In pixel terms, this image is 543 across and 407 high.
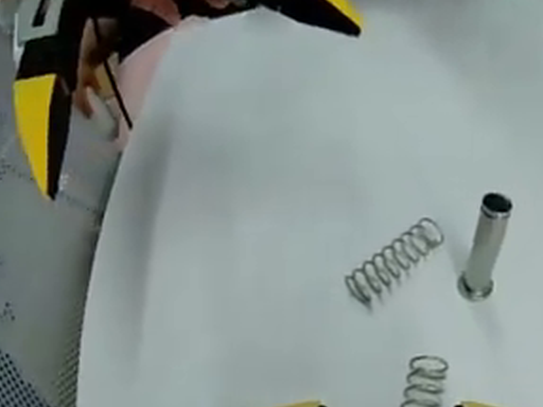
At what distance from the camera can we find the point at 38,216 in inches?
9.48

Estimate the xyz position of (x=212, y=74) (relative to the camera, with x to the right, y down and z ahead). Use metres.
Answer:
(-0.062, -0.125, 0.382)

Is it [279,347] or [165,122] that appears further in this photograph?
[165,122]

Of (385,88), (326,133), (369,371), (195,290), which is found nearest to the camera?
(369,371)

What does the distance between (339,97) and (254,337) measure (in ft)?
0.647

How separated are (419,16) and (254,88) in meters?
0.216

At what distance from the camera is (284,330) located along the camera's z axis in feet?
0.570

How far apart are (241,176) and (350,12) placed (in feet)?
0.399

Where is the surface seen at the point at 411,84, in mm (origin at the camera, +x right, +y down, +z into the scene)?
(106, -96, 294)

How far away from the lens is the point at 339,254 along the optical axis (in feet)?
0.643

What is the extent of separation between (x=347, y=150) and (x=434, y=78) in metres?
0.114

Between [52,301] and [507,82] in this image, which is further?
[507,82]

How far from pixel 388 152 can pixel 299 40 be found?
21.3 cm

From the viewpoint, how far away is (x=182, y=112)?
0.340 m

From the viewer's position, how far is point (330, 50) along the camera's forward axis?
36.5 centimetres

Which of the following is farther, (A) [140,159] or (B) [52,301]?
(A) [140,159]

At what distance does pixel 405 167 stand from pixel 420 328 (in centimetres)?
10.5

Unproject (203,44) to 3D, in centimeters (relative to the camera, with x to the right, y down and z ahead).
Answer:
(-8.9, -18.8, 45.4)

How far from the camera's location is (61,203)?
0.857ft

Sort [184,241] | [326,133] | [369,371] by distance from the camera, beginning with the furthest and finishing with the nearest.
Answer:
1. [326,133]
2. [184,241]
3. [369,371]

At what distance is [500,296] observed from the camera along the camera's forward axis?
6.13 inches

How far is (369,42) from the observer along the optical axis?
36.3 centimetres

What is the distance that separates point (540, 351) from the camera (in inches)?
5.19
